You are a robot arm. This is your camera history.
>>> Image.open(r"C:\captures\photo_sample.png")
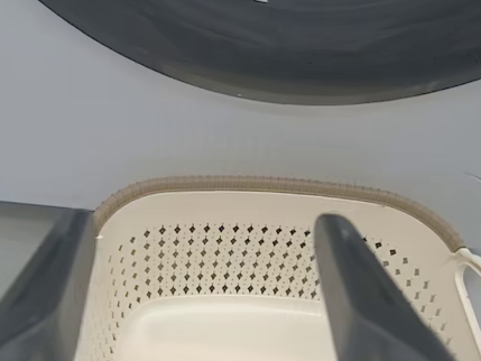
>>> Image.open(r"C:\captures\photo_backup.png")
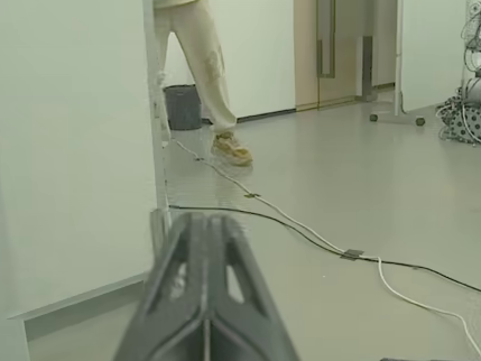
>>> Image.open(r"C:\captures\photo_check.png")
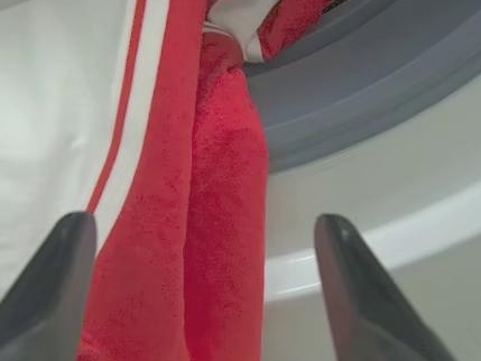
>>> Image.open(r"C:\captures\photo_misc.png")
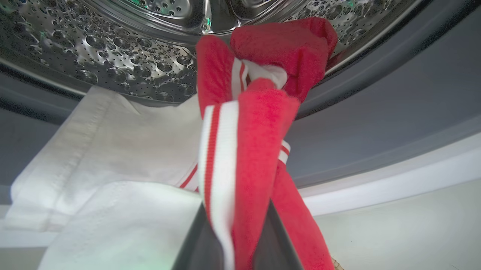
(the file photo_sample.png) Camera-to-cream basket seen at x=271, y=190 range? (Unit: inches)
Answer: 16.3 in
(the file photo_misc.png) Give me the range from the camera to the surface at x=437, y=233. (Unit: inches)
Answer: 16.2 in
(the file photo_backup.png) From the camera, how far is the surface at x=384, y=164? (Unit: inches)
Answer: 101.2 in
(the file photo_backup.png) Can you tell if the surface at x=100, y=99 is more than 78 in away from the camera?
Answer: No
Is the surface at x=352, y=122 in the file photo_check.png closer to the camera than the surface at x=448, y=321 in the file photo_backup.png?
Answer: Yes
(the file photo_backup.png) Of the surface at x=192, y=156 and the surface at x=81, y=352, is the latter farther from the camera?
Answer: No
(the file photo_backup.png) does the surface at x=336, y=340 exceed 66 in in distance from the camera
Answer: No
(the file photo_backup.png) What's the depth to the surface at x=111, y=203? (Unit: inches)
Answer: 47.5 in
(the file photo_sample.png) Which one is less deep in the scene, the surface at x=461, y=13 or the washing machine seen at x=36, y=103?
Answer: The surface at x=461, y=13
